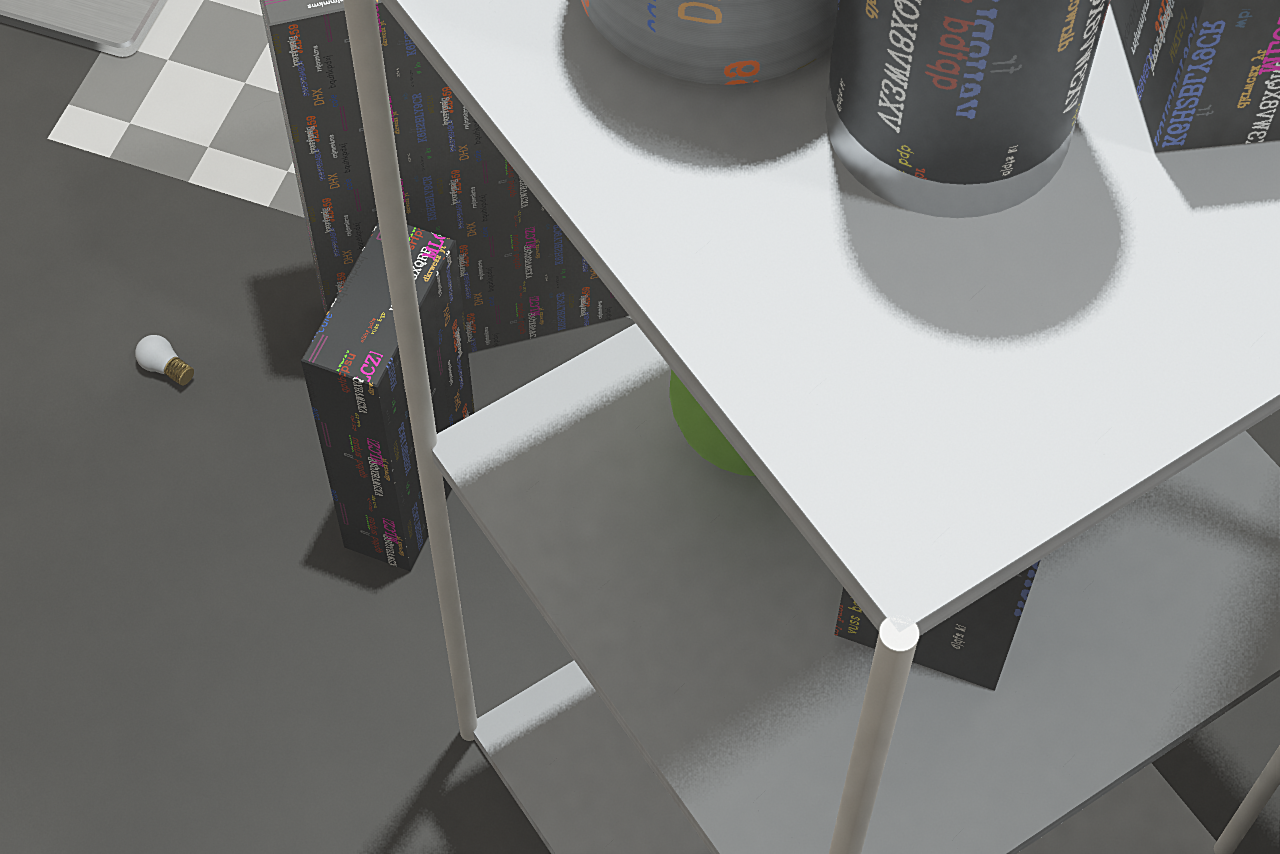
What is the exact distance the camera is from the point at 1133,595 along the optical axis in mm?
865

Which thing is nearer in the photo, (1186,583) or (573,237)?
(573,237)

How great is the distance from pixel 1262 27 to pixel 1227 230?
2.23 inches

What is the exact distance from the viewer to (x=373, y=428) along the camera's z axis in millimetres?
1074

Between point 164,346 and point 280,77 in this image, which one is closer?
point 280,77

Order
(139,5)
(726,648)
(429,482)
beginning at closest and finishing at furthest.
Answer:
1. (726,648)
2. (429,482)
3. (139,5)

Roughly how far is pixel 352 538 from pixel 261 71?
1.095ft

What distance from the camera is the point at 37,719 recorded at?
1.157m

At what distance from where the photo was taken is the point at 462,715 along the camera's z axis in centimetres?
112.5

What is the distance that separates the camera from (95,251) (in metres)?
1.302

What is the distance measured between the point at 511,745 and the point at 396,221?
1.449 ft

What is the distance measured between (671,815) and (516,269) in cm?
30.1

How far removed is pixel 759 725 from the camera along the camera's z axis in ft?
2.748

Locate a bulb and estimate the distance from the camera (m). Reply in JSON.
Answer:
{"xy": [162, 359], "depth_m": 1.246}

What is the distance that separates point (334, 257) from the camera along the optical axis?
1157 millimetres

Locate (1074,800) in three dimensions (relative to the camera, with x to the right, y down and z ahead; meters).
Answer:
(0.157, 0.135, 0.824)

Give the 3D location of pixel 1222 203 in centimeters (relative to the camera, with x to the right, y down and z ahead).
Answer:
(15.5, -6.0, 60.5)

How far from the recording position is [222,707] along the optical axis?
1.160 meters
